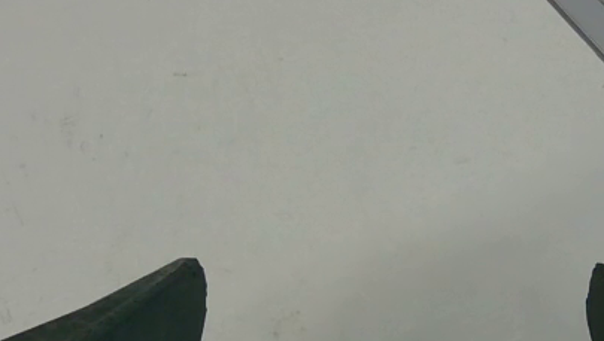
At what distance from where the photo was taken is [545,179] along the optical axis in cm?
25.8

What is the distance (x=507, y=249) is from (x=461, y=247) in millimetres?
18

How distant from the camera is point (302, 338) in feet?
0.77

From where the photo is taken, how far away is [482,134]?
0.28 m

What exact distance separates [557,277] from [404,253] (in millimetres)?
59

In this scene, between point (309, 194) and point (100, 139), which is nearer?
point (309, 194)

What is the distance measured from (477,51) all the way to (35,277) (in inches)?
8.41

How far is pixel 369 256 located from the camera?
0.25 m

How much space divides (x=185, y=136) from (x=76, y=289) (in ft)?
0.26

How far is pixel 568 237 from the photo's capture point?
241 mm

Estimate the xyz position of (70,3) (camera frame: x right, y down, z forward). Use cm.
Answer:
(-11.6, -8.6, 35.9)

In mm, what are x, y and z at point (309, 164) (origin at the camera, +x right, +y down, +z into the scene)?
(4, -2, 280)

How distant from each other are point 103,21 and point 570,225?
0.815 ft

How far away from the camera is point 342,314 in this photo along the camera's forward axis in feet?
0.78

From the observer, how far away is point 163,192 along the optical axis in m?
0.28

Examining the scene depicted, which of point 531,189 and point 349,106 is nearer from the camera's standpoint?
point 531,189

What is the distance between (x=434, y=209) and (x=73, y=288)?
0.14 m

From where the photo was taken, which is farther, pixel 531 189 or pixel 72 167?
pixel 72 167

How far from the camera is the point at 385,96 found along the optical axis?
295 mm

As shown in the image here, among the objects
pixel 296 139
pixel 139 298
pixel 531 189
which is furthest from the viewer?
pixel 296 139

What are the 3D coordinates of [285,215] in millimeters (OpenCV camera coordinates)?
(-6, 18, 267)

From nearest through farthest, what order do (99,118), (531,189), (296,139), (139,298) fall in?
(139,298), (531,189), (296,139), (99,118)

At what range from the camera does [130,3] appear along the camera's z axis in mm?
353
